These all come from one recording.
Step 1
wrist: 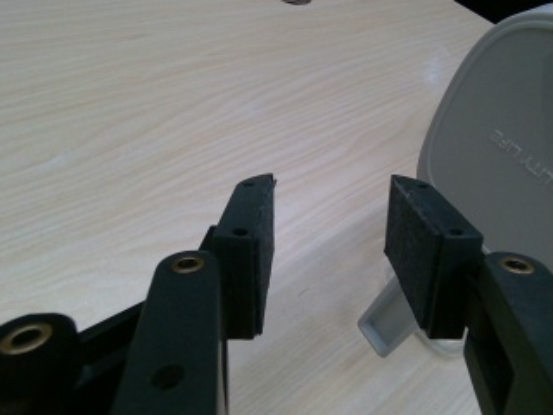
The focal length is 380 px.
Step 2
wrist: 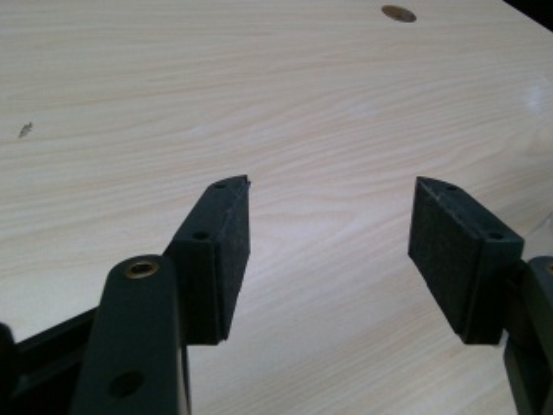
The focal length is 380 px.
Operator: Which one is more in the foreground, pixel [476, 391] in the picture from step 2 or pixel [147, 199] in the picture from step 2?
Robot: pixel [476, 391] in the picture from step 2
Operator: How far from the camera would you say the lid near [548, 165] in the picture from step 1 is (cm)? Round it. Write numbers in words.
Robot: ten centimetres
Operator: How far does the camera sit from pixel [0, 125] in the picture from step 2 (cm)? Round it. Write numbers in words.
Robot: twenty-eight centimetres
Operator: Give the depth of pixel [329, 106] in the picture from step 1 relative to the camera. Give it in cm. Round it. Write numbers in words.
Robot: thirty-five centimetres
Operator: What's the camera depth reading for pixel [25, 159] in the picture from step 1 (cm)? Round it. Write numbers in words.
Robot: twenty-seven centimetres
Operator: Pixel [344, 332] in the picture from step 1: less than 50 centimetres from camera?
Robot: yes
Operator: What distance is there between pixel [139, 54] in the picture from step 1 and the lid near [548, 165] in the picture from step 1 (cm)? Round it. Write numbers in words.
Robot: thirty-six centimetres
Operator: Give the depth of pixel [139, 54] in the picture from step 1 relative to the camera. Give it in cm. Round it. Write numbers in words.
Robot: thirty-six centimetres
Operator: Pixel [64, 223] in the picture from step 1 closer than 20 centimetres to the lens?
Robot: no
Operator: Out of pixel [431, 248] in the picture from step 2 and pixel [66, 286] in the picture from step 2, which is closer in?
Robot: pixel [431, 248] in the picture from step 2
